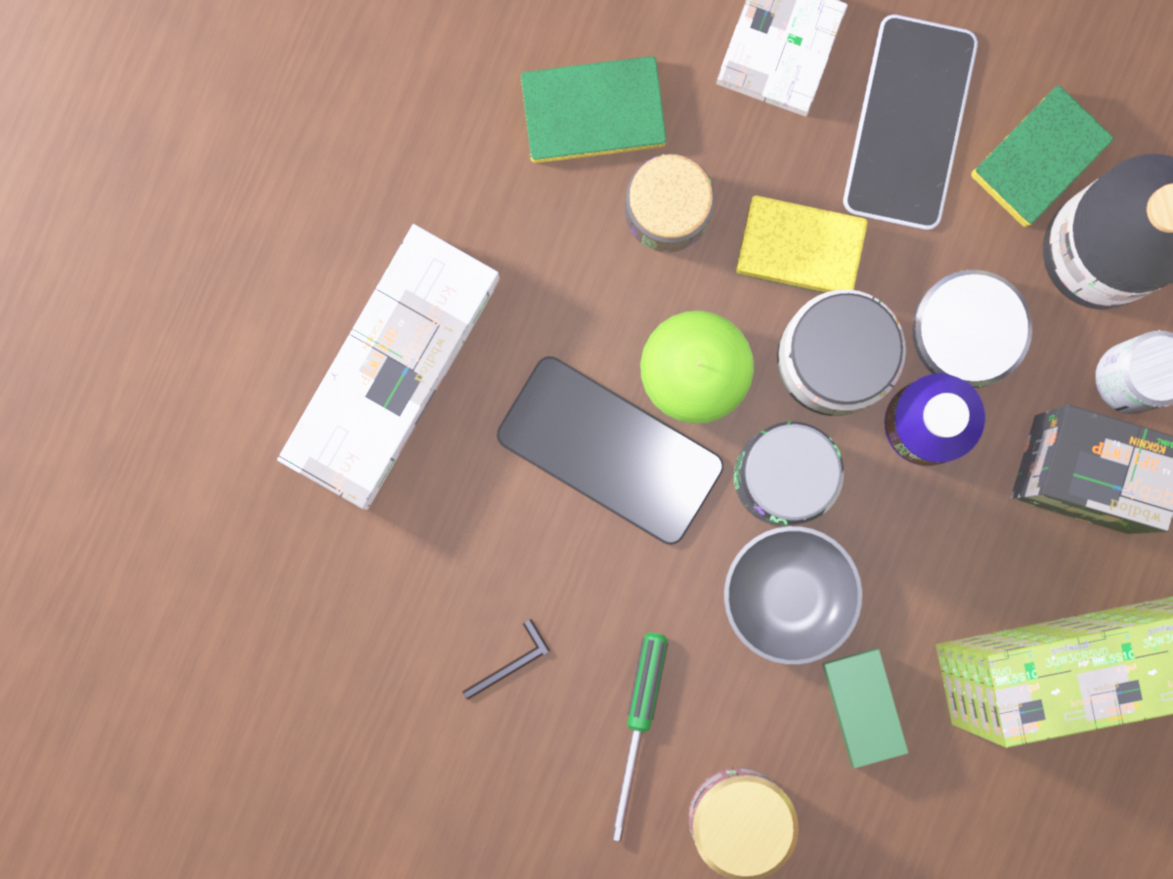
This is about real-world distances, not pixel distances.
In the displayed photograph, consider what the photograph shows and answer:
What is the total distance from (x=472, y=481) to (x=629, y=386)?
0.443ft

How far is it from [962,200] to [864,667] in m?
0.353

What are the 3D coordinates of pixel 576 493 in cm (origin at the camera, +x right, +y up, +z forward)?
(-0.8, -4.0, 257.5)

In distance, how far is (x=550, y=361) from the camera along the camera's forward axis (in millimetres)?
2571

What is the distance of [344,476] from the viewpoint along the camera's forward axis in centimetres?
250.7

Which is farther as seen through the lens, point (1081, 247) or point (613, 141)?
point (613, 141)

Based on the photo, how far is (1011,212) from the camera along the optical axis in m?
2.574

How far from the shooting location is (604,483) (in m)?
2.568

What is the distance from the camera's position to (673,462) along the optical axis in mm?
2568

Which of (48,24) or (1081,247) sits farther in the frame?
(48,24)

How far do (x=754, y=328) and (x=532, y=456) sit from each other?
0.189 metres

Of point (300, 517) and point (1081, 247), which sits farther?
point (300, 517)

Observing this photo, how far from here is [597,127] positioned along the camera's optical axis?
2.560 m

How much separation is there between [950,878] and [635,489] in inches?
14.43

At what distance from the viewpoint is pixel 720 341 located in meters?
2.510

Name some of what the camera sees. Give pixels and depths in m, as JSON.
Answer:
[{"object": "can", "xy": [743, 823], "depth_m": 2.457}, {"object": "jar", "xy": [841, 353], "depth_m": 2.455}]

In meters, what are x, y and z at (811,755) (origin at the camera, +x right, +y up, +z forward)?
(0.165, -0.232, 2.569)

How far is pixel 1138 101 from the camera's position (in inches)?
101.85
